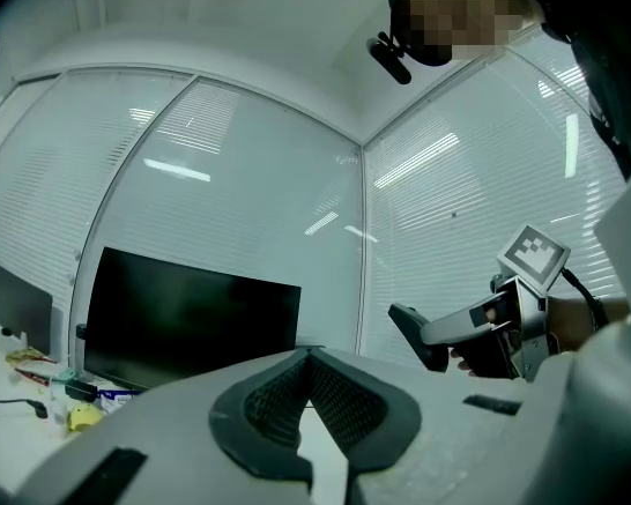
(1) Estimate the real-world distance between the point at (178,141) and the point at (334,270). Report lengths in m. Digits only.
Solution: 0.991
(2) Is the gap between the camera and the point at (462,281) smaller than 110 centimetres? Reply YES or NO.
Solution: YES
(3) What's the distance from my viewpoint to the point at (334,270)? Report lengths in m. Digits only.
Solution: 0.868
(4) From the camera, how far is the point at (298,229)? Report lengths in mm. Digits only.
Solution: 819
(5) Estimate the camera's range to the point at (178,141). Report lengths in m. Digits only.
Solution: 0.612
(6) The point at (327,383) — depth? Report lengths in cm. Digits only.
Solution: 8.1
